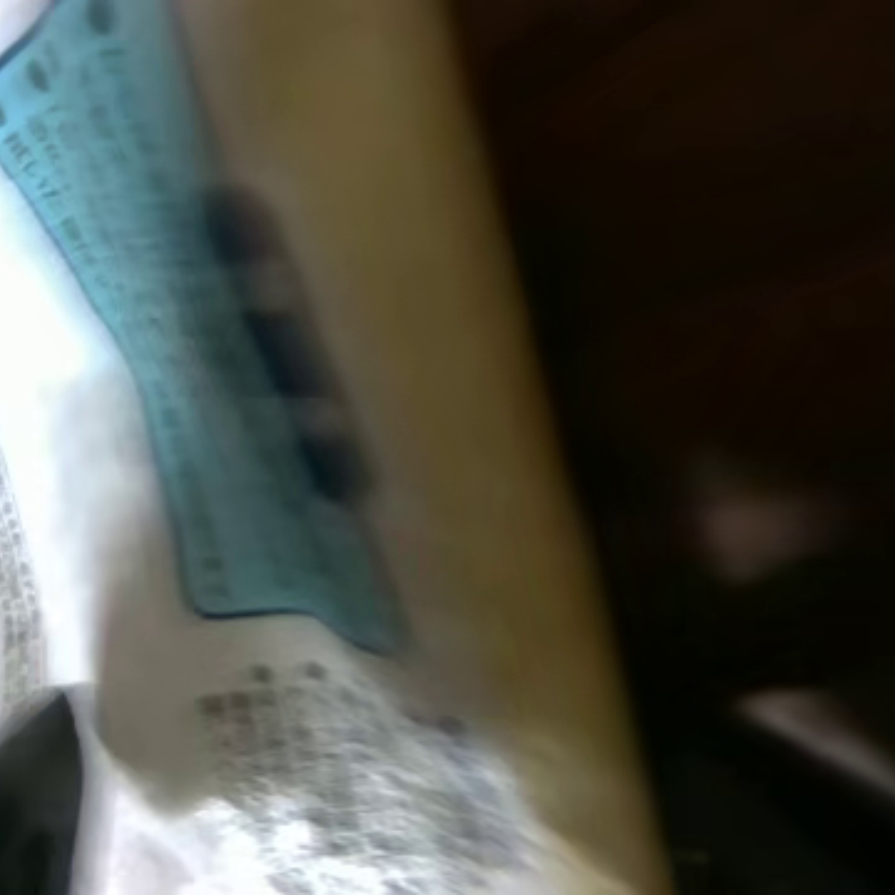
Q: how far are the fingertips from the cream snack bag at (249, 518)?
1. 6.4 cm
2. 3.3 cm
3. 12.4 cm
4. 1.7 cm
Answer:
2
